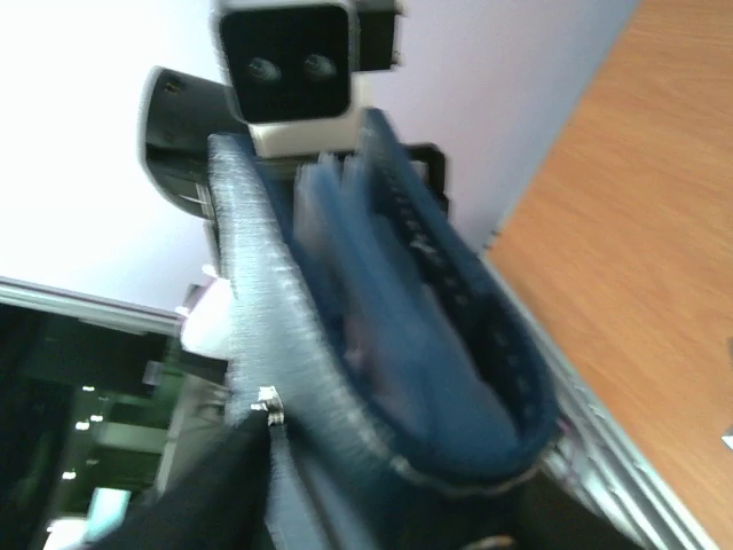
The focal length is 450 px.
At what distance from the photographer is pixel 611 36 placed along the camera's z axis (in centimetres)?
69.2

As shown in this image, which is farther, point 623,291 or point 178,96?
point 623,291

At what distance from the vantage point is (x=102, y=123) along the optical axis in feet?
2.031

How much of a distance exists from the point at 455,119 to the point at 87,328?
2.608ft

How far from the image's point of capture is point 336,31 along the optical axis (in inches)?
5.53

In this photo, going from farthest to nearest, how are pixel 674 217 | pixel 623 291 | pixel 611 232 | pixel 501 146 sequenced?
pixel 501 146
pixel 611 232
pixel 623 291
pixel 674 217

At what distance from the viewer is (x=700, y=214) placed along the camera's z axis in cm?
46.6

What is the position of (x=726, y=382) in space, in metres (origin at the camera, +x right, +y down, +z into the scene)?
(0.332, 0.101, 0.407)

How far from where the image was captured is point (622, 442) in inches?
19.05

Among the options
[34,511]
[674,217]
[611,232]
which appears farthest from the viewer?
[34,511]

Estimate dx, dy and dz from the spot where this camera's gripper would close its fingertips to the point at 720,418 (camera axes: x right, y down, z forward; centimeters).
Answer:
(32.3, 9.9, 30.8)

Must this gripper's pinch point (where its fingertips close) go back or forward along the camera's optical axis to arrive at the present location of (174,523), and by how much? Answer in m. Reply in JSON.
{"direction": "back", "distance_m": 0.032}

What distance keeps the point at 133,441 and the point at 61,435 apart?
1.913 ft

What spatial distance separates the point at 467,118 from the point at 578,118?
0.166 metres

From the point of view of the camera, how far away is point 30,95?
1.925 feet

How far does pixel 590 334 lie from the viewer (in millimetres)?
556

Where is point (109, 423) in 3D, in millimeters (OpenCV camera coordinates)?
(-1989, 1188, 3496)

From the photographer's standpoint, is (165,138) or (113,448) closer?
(165,138)

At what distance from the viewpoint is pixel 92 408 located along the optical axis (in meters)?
3.478

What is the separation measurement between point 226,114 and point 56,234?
0.633 metres

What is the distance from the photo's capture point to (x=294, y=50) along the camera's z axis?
14.4cm

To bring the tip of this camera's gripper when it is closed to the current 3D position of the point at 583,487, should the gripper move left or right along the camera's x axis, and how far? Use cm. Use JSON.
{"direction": "right", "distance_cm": 3.0}

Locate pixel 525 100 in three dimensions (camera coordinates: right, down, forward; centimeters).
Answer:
(26.3, -27.8, 72.8)

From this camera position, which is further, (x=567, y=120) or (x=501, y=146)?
(x=501, y=146)

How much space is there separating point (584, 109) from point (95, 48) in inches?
26.58

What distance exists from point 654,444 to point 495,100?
0.531 metres

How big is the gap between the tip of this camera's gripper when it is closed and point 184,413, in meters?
0.982
